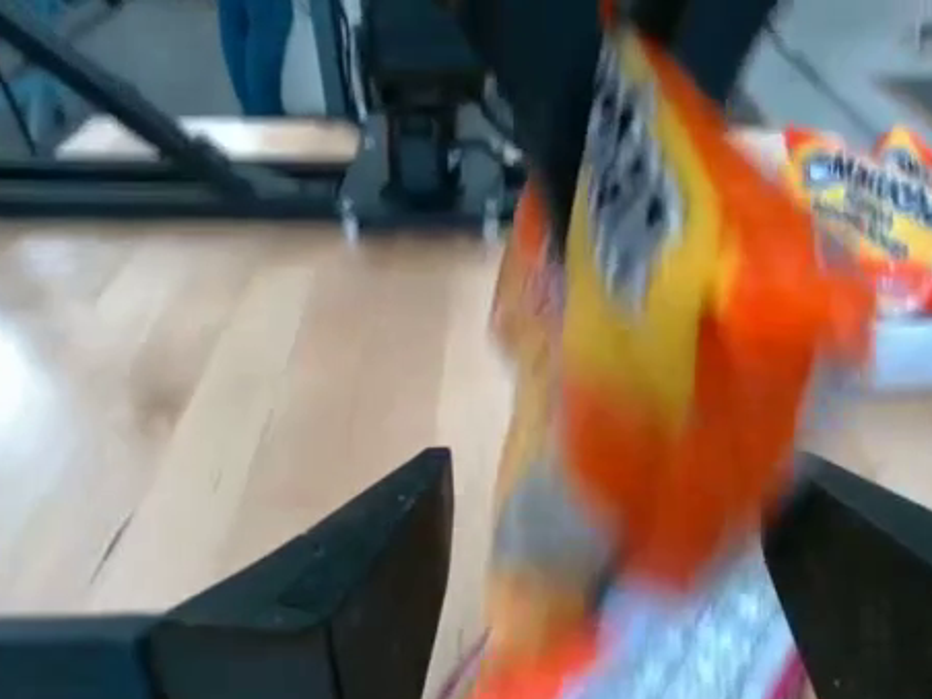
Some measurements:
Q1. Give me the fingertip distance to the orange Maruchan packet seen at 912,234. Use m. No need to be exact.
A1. Roughly 0.33 meters.

